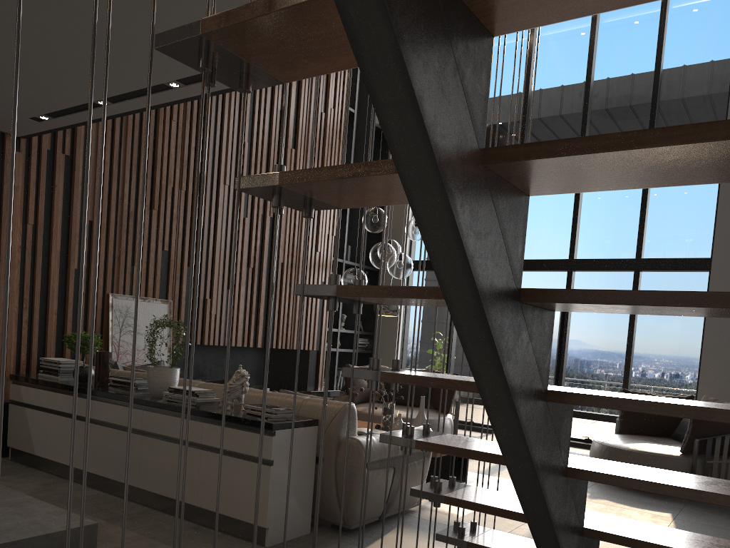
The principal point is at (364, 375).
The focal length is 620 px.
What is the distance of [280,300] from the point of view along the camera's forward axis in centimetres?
796

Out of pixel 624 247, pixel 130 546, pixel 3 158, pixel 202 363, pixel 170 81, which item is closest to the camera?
pixel 130 546

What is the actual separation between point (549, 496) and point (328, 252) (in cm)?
737

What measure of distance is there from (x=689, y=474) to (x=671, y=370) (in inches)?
269

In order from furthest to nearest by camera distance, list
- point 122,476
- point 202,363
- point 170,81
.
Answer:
point 202,363
point 122,476
point 170,81

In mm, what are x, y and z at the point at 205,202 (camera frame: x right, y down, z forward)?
(-1742, -1894, 6824)

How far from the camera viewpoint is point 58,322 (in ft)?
18.4

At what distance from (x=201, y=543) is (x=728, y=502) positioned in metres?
2.72

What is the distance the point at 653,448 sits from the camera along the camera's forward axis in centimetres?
584

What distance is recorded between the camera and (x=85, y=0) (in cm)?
286

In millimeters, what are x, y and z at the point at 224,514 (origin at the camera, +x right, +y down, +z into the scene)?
(-820, 814, 3652)

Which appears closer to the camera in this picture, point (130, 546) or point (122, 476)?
point (130, 546)

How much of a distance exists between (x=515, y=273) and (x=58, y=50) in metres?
3.32

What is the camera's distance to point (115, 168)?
589 cm

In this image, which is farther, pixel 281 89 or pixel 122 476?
pixel 281 89

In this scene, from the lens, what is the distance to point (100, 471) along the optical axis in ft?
14.3

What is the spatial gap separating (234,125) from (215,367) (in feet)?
9.32

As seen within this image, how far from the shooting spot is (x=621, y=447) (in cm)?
596

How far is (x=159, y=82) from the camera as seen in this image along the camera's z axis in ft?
12.4

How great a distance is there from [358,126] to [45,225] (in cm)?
564

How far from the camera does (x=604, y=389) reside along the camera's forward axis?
8.36 meters

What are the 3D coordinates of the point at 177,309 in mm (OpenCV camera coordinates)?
(-1997, -705, 6635)

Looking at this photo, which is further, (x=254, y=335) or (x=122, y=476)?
(x=254, y=335)
